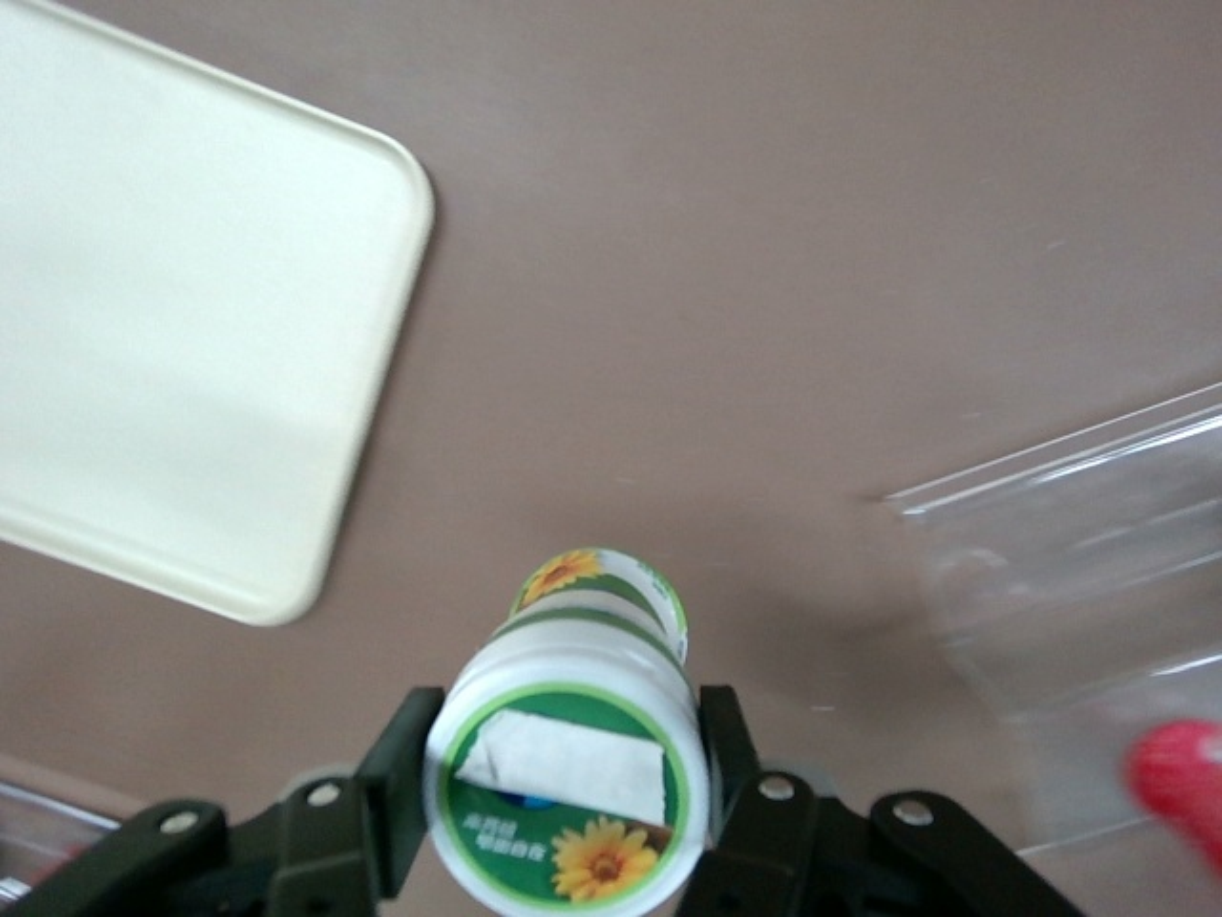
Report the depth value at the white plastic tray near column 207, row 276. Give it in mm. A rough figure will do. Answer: 376 millimetres
